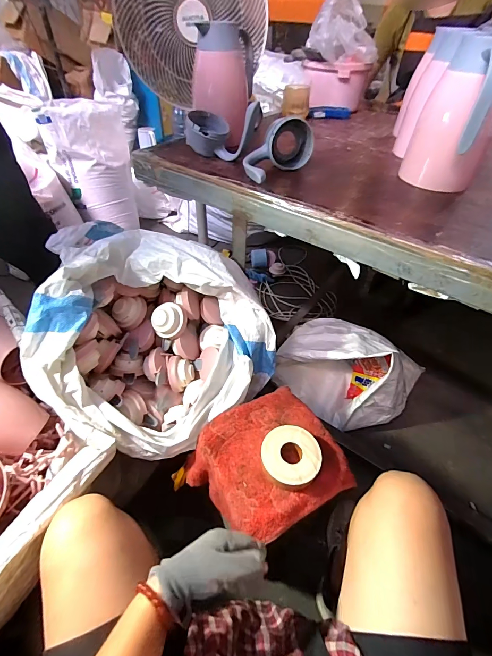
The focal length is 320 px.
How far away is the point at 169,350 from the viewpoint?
78.4 cm

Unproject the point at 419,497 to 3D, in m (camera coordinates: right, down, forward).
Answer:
(0.243, 0.238, 0.450)

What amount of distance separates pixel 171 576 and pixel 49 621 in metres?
0.155

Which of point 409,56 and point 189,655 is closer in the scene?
point 189,655

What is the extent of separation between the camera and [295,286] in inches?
61.82

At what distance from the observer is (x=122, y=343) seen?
741 millimetres

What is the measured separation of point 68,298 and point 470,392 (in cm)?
147.2

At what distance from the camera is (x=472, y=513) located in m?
0.817

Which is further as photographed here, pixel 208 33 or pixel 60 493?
pixel 208 33

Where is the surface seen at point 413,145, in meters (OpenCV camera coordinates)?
(0.342, -0.372, 0.657)

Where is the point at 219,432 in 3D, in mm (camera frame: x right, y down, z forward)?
(-49, 196, 599)

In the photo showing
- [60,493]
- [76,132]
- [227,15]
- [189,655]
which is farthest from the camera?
[76,132]

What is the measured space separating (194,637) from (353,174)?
85.9cm

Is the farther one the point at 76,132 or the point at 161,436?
the point at 76,132

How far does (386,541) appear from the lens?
0.434 m

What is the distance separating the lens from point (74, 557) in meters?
0.402

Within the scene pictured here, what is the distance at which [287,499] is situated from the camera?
0.520 metres

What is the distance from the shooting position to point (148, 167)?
74.4cm

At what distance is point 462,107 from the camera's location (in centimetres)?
57.0

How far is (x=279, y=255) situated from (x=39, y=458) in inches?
56.20

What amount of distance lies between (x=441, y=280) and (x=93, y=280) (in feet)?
2.082

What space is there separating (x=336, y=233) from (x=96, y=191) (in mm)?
1554

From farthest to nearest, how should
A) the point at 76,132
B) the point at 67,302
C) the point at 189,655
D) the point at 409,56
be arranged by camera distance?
the point at 76,132 → the point at 409,56 → the point at 67,302 → the point at 189,655
